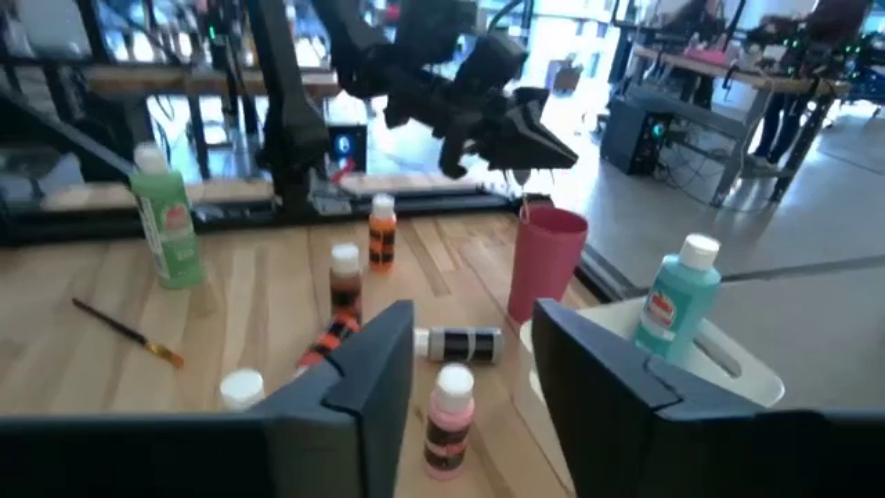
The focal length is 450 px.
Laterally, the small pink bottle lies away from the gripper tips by 0.4 cm to the left.
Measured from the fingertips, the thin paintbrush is 44.8 cm away.
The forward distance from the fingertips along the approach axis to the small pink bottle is 16.3 cm.
